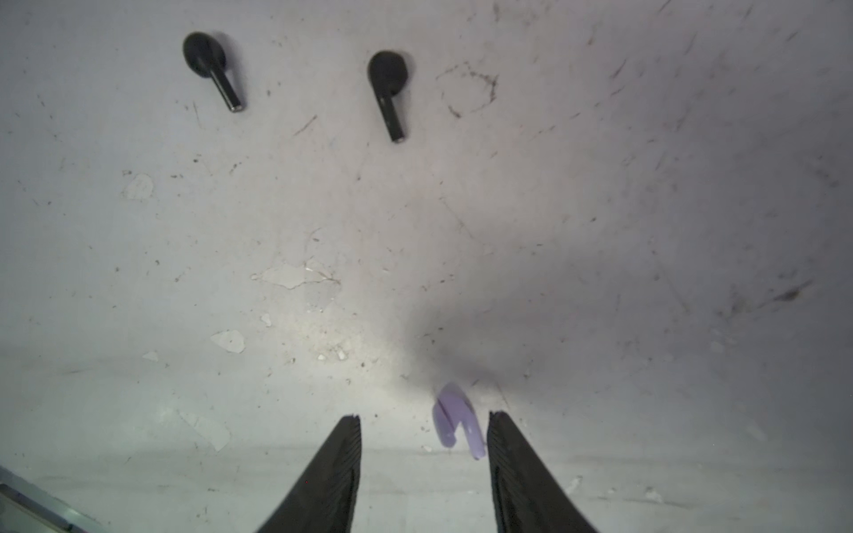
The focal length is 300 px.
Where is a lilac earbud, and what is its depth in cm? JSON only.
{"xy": [454, 422], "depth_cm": 13.2}
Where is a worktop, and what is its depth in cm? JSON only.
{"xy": [599, 231], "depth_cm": 12.2}
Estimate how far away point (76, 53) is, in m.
0.148
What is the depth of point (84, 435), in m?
0.162
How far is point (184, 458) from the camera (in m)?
0.155
